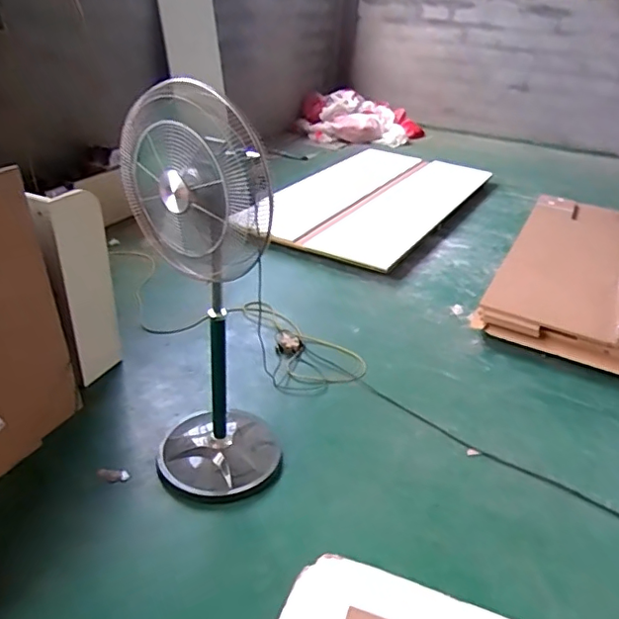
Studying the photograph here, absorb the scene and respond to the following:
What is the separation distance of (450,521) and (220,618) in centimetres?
82.3

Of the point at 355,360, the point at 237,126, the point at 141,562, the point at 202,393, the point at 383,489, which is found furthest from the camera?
the point at 355,360

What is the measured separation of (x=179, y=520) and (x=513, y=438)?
132.5 centimetres

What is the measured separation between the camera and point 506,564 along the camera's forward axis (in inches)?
71.77

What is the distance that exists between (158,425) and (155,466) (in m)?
0.252

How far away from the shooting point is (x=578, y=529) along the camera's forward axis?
6.275 feet

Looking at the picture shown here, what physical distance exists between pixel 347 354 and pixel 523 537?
3.415ft

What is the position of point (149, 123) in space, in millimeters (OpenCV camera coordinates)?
(-378, -442, 1316)

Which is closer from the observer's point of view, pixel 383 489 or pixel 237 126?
pixel 237 126

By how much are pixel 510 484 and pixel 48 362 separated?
169.0 centimetres

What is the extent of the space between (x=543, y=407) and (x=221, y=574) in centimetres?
152.6

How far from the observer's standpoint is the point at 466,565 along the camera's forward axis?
1.816 m

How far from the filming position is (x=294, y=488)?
1918 mm

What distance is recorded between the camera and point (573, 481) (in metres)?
2.045

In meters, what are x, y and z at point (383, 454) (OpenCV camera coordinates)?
(0.269, 0.529, 2.029)

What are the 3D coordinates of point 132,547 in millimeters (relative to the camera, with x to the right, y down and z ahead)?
(-549, 736, 1719)

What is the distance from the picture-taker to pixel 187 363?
7.975 ft

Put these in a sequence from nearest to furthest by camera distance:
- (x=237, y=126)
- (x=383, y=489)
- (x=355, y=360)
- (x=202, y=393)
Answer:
(x=237, y=126), (x=383, y=489), (x=202, y=393), (x=355, y=360)

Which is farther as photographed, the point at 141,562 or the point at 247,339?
the point at 247,339

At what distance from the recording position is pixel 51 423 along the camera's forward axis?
1.939 meters

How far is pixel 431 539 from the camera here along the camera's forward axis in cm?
185.1

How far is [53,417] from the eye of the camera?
6.375ft

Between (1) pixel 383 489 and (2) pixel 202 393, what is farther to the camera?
(2) pixel 202 393
